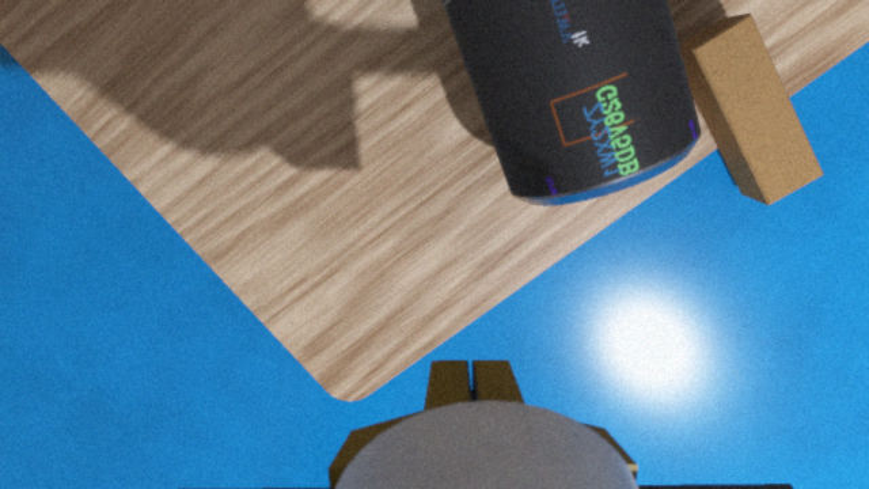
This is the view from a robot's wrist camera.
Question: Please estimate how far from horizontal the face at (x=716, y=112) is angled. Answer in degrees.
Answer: 89

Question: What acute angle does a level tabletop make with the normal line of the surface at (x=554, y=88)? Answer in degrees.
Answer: 68

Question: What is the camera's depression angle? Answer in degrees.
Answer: 73

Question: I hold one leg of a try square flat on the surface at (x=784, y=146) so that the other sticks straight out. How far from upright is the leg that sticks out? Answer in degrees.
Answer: 0

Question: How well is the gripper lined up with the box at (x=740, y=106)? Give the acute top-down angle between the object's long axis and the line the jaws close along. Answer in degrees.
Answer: 58

